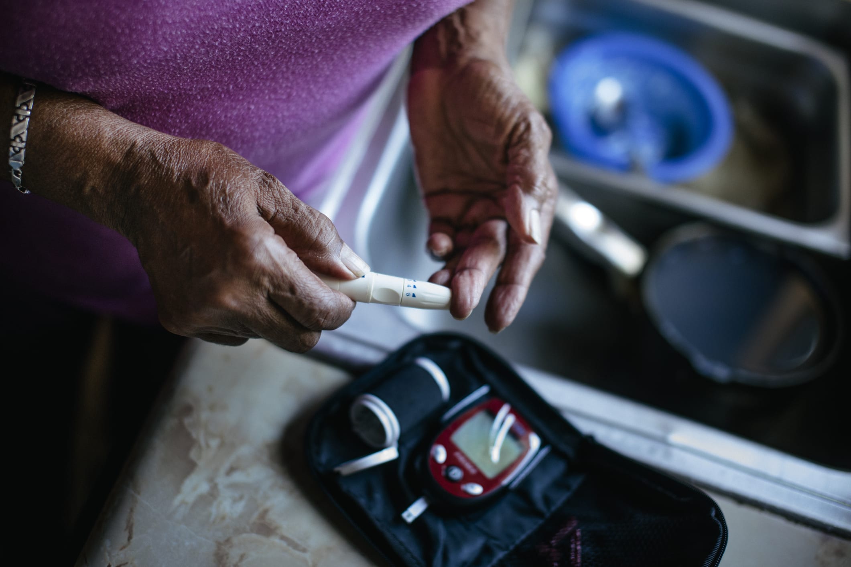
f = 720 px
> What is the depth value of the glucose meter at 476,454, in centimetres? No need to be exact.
43
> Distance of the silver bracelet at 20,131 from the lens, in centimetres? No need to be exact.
35
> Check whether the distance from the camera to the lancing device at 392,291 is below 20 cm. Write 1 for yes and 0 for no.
0
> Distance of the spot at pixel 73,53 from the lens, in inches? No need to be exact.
13
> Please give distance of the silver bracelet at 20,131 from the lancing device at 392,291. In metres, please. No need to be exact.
0.20
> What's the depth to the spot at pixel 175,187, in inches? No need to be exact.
14
